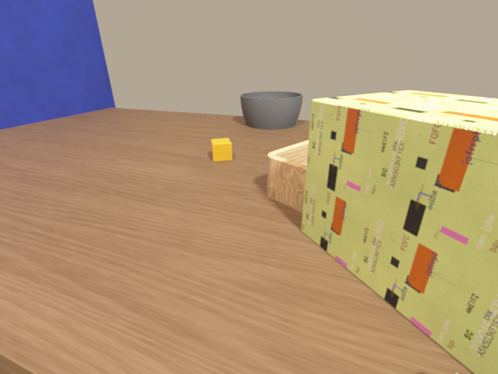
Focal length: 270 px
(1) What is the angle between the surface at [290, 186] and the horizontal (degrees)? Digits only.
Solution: 90
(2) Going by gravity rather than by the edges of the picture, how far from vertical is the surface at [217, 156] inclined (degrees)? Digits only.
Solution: 0
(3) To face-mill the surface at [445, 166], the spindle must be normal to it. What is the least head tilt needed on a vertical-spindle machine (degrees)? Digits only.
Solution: 90
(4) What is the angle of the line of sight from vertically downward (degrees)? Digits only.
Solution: 65
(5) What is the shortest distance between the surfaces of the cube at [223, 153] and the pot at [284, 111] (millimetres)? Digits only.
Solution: 139
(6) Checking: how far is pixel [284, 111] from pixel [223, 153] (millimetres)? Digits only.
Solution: 181
